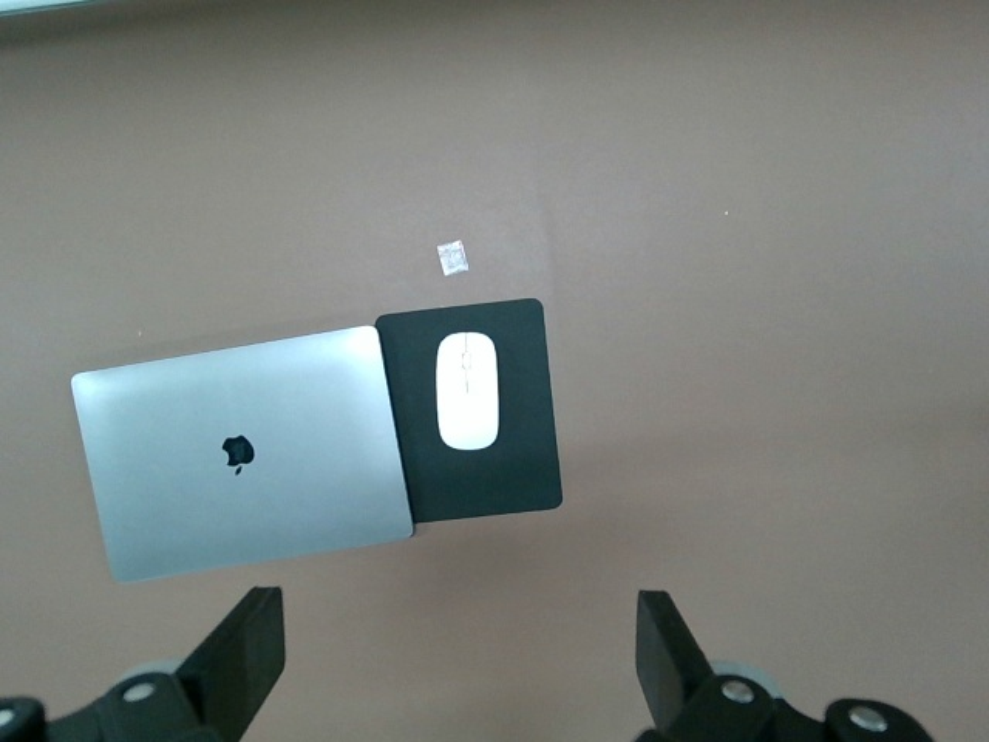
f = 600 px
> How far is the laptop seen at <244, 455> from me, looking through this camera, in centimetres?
about 58 centimetres
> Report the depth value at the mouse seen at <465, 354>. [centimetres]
about 58 centimetres
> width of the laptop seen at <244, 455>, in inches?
about 8 inches
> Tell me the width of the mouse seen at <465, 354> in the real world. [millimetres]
about 60 millimetres
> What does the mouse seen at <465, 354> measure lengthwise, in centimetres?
about 11 centimetres
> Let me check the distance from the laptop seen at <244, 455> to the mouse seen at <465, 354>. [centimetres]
about 24 centimetres
